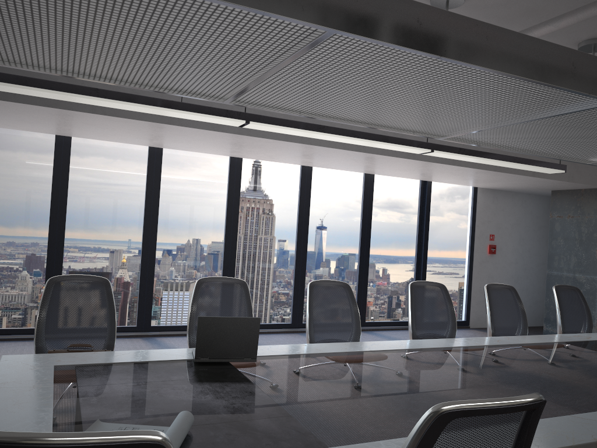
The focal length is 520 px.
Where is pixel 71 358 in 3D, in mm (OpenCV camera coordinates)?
(-1289, 763, 2935)

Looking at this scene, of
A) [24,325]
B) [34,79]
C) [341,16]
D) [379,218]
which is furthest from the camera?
[379,218]

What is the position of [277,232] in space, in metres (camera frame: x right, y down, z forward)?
(-0.31, 0.13, 7.85)

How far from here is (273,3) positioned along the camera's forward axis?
1780mm

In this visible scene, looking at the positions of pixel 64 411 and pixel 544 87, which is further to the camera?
pixel 544 87

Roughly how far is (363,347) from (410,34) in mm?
2350

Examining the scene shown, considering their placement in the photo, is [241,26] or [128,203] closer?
[241,26]

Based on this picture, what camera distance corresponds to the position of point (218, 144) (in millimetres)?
6263

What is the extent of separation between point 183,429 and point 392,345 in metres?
2.25

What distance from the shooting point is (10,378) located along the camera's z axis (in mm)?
2505

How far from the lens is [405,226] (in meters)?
8.85

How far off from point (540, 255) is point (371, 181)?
13.4ft

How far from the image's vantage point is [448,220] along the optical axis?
9.17 meters

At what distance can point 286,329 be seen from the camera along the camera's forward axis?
7.87 metres

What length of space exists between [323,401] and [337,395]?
5.0 inches

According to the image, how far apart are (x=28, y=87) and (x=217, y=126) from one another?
201cm

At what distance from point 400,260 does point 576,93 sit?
6493 millimetres

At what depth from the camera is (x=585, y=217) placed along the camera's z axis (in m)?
8.37

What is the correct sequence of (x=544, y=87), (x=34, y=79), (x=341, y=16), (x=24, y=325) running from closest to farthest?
(x=341, y=16) < (x=544, y=87) < (x=34, y=79) < (x=24, y=325)

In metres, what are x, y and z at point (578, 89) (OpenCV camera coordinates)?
(1.32, -0.63, 2.44)

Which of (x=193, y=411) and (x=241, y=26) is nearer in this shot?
(x=241, y=26)

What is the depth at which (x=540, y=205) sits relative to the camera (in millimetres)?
10089

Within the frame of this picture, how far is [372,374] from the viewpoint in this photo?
301cm
